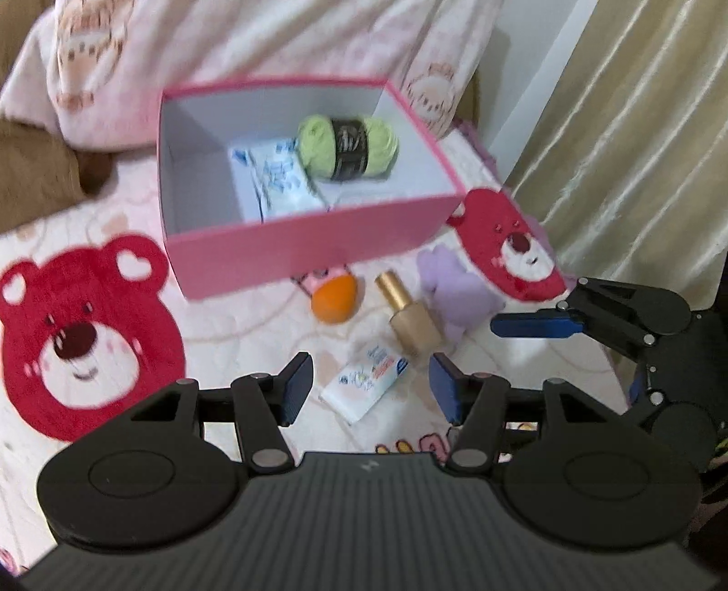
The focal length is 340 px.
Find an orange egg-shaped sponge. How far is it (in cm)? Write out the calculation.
Pixel: (335, 300)
Edge pixels: (334, 277), (334, 323)
Size in the image = 323 - 277 = 46 px
Real size ≈ 4.3 cm
Depth = focal length · real size / size in the image = 340 · 4.3 / 46 = 31.8 cm
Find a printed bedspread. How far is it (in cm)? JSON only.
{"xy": [99, 327], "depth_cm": 24.8}
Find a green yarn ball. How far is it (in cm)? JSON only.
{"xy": [317, 146], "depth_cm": 36.4}
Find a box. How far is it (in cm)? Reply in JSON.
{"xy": [221, 249], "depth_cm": 24.2}
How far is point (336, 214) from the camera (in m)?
0.270
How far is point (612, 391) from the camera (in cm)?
35.6
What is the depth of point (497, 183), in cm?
52.0
